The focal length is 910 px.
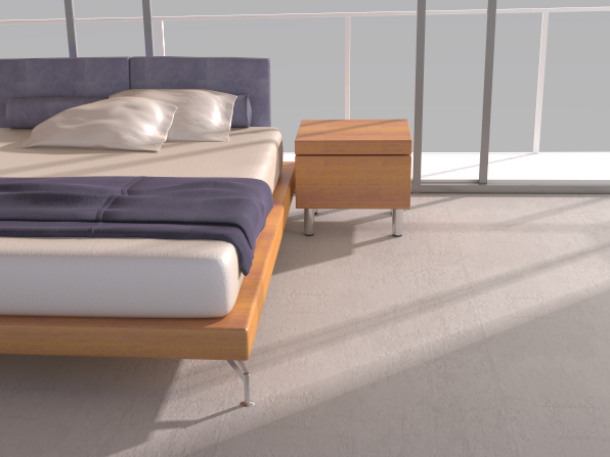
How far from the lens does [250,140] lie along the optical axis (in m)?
4.92

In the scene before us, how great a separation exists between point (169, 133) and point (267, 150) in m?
0.61

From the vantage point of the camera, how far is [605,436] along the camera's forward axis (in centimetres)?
313

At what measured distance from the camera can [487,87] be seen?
18.8ft

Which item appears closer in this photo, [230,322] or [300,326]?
[230,322]

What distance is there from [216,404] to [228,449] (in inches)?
12.3

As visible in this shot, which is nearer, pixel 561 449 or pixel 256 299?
pixel 561 449

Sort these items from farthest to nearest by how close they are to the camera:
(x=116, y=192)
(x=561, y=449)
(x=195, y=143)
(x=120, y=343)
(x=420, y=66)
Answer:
(x=420, y=66) → (x=195, y=143) → (x=116, y=192) → (x=120, y=343) → (x=561, y=449)

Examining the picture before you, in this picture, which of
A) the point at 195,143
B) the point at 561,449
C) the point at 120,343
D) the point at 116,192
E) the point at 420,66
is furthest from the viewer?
the point at 420,66

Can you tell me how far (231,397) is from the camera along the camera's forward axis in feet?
11.1

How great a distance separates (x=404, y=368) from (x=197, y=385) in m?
0.82

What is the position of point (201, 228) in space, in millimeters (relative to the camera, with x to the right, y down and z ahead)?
(-398, 0, 3452)

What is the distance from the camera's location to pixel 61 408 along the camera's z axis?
3312mm

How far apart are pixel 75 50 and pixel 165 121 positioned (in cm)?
121

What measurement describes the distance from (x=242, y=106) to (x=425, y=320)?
1818 mm

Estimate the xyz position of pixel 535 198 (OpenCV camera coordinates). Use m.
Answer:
(1.44, -0.19, 5.79)

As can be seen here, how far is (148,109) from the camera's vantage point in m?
4.94

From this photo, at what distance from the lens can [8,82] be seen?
17.8ft

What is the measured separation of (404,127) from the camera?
5.20 metres

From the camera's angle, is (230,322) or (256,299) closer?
(230,322)

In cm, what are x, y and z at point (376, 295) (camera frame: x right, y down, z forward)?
(33, 32, 431)

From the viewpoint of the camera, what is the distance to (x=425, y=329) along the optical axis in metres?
3.95

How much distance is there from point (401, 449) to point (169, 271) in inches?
39.9
